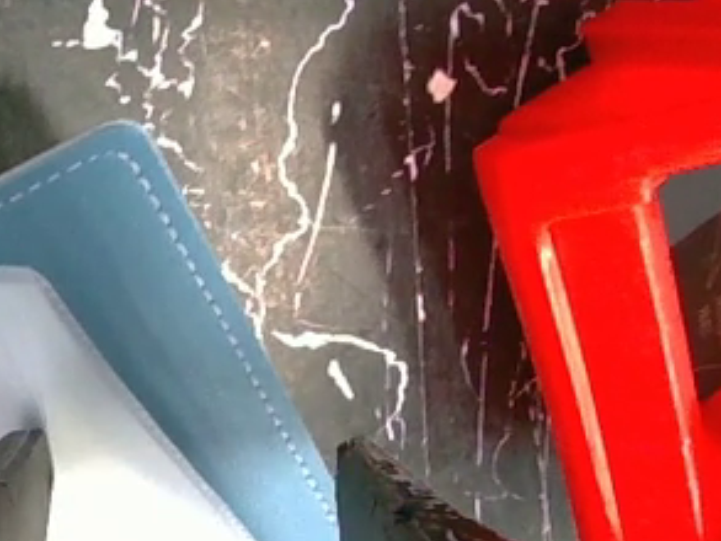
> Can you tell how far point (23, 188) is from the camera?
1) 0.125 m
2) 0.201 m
1)
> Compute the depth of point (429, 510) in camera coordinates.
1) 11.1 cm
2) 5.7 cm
1)
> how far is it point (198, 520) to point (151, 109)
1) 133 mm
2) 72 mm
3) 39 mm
2)
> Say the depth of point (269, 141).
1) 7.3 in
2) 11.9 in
1)
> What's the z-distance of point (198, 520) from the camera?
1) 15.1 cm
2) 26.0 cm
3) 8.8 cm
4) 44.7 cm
1)
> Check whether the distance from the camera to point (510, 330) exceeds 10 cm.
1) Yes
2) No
1)
